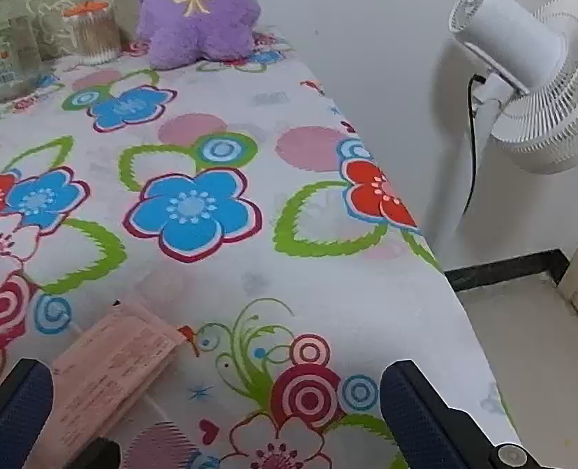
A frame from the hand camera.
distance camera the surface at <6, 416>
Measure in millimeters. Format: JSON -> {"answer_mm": 74}
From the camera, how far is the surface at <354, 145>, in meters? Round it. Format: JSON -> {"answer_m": 0.31}
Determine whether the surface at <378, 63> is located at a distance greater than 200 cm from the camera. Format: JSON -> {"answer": false}
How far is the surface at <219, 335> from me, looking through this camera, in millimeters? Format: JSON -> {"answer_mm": 184}
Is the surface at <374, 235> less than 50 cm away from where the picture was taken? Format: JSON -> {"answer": true}
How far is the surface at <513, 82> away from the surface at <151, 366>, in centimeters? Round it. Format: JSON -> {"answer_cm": 58}
